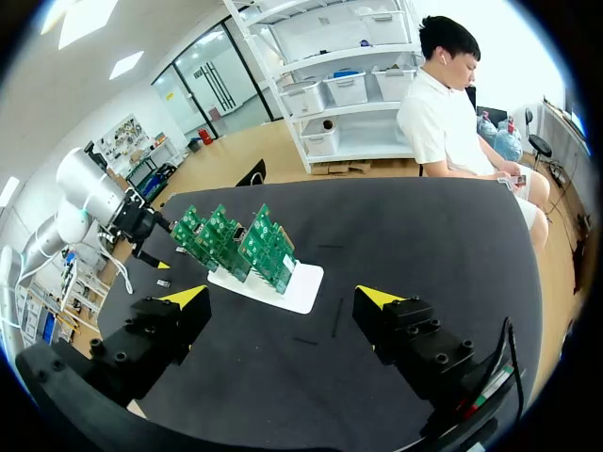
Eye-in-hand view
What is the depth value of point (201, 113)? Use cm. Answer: Around 361.9 centimetres.
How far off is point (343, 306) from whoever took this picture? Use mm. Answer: That's 250 millimetres.
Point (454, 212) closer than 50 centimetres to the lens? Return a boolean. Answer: true
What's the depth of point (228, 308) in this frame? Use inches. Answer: 12.3 inches from the camera.
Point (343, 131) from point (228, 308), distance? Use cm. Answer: Roughly 189.0 centimetres.
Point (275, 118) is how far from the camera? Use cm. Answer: It's 325.0 centimetres away.
